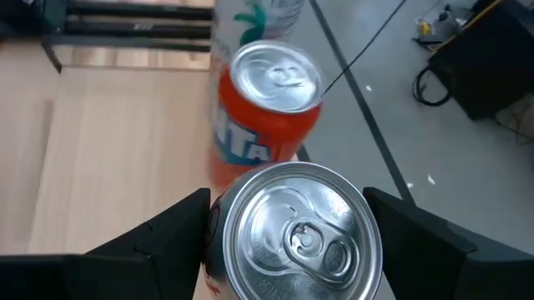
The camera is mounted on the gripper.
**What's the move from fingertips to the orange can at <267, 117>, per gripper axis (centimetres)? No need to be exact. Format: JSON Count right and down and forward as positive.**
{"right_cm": -1, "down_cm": -2, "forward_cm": 5}

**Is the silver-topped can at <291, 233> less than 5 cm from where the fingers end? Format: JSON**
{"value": true}

